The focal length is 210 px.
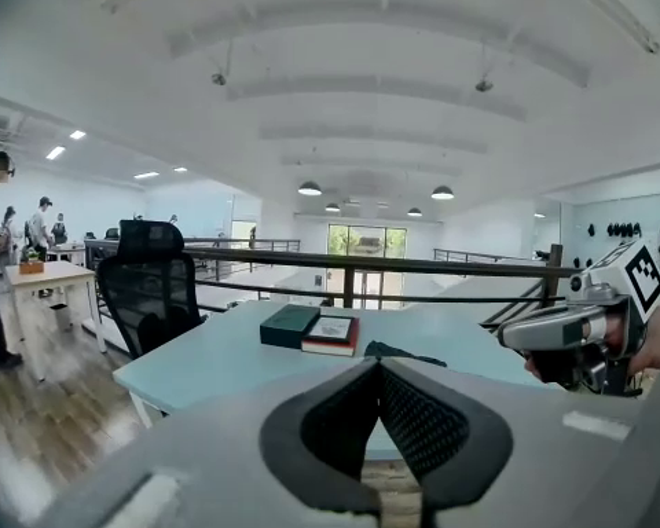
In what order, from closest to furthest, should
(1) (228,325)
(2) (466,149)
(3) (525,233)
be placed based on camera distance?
(1) (228,325) < (3) (525,233) < (2) (466,149)

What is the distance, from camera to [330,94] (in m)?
3.09

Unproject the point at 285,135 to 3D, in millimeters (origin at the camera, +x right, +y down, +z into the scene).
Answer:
(-1147, -3010, 4485)

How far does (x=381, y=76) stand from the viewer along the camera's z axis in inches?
99.13

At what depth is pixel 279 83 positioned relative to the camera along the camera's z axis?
114.19 inches

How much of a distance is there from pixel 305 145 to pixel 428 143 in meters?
2.95

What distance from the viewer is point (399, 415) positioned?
7.9 centimetres

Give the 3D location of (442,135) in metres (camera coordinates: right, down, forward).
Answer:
(2.320, -2.824, 3.596)

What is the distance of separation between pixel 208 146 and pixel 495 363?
460.5 centimetres

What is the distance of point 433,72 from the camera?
2.16 metres

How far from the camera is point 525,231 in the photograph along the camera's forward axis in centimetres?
307.4

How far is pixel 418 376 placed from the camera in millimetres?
80

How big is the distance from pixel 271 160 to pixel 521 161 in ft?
20.48

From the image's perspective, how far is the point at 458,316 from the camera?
3.053 feet

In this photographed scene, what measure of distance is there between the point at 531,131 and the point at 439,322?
4.76 m

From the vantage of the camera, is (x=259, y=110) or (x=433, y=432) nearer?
(x=433, y=432)

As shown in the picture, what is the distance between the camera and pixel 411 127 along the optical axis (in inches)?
142.14

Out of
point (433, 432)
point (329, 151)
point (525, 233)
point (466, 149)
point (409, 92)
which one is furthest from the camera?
point (329, 151)

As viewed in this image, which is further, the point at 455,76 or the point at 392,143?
the point at 392,143

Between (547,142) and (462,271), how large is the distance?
430.9 cm

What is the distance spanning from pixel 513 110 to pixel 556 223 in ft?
9.29

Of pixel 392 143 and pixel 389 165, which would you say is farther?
pixel 389 165

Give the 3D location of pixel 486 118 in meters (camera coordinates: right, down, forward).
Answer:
(2.826, -2.804, 2.707)
